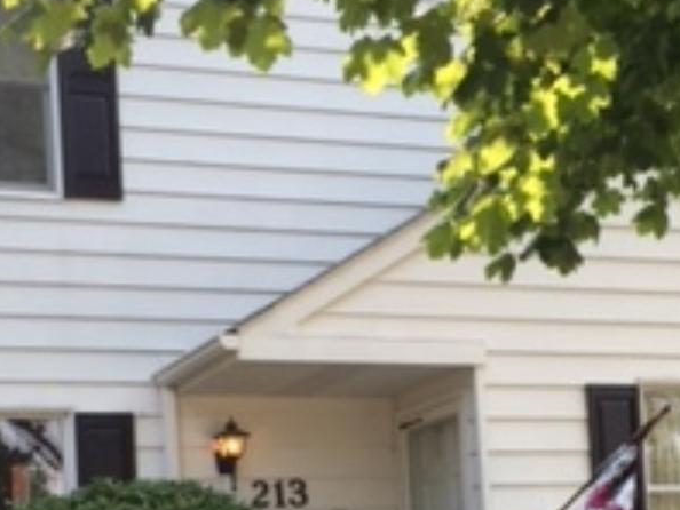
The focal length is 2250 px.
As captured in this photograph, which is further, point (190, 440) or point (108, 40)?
point (190, 440)

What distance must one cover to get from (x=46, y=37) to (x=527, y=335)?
675cm

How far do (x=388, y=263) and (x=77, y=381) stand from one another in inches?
80.1

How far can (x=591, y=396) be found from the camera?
1436cm

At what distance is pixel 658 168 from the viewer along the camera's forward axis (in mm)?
9552

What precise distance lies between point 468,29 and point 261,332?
157 inches

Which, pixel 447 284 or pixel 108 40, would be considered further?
pixel 447 284

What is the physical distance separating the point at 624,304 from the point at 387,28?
19.8ft

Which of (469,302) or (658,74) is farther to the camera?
(469,302)

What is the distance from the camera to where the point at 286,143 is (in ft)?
48.3

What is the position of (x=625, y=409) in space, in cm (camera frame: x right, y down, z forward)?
(183, 99, 1446)

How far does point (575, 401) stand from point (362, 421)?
1.45 meters

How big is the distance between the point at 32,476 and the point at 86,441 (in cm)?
38

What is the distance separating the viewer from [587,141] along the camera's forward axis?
9.37 m

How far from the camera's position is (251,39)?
817cm

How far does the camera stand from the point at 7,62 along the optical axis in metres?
14.0

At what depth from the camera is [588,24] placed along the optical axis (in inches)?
349

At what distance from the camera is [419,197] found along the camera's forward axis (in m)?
15.2

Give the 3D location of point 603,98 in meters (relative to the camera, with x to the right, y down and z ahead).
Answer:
(1.11, -0.65, 9.41)

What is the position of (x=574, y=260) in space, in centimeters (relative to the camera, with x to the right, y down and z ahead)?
(100, 2, 964)

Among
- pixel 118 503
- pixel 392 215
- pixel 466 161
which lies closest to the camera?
pixel 466 161

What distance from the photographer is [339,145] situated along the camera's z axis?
14.9 metres

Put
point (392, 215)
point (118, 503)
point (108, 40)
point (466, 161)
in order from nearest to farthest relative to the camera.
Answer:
point (108, 40) → point (466, 161) → point (118, 503) → point (392, 215)
